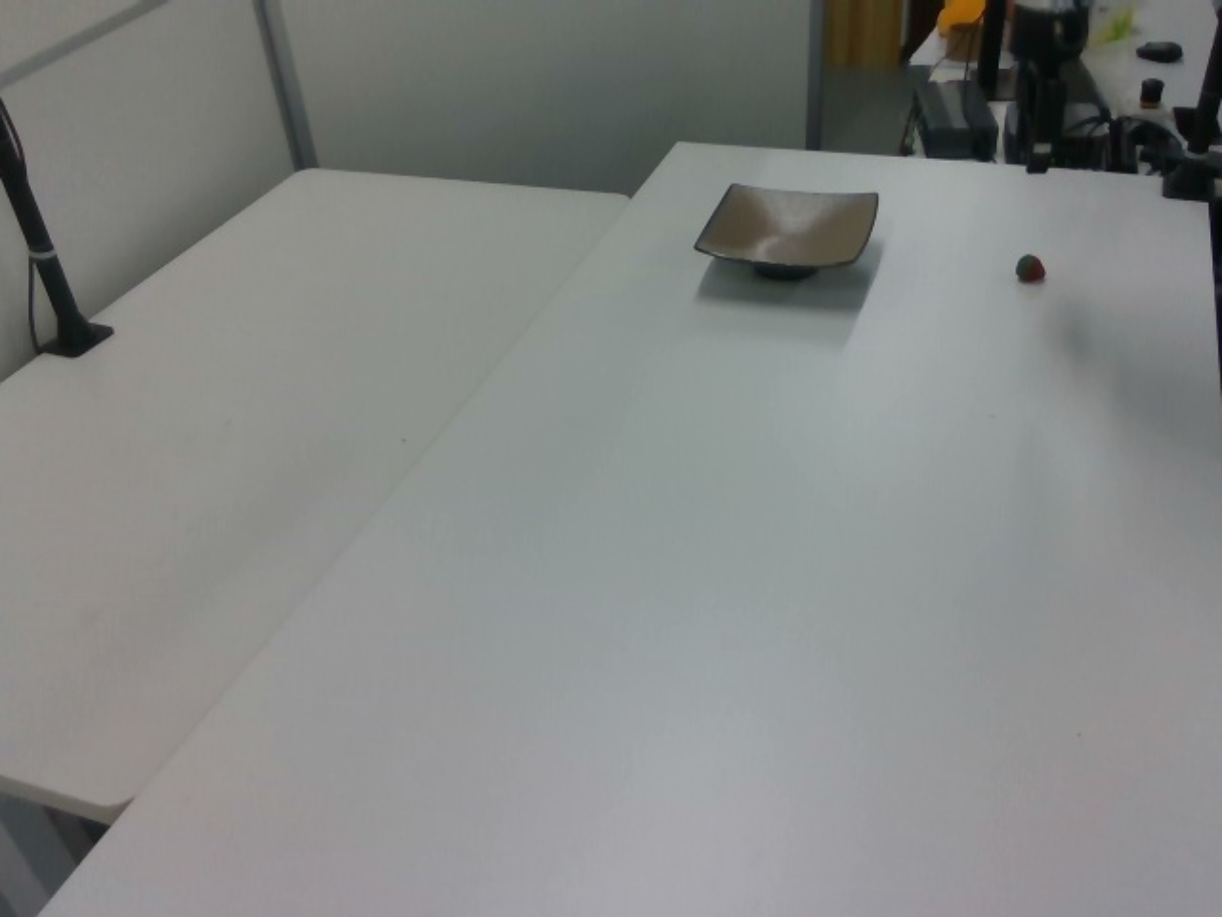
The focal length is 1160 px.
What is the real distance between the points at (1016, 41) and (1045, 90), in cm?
6.8
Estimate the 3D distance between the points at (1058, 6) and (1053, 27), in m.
0.027
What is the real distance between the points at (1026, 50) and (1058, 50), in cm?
3.2
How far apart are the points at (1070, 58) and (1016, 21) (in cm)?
6.7
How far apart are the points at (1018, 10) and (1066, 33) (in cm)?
6.0
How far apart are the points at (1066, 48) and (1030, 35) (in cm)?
4.0
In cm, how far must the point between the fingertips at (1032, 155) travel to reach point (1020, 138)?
4.4
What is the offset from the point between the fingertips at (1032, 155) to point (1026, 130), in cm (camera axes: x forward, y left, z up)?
2.7, -0.3, 3.6
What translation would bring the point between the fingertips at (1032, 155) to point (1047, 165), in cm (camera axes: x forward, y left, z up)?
-4.6, 0.0, -2.2
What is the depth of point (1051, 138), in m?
1.218
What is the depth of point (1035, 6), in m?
1.180
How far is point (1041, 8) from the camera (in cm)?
118.8
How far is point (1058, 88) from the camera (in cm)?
119.3
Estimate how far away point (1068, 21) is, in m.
1.185
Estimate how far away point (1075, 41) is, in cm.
120.1
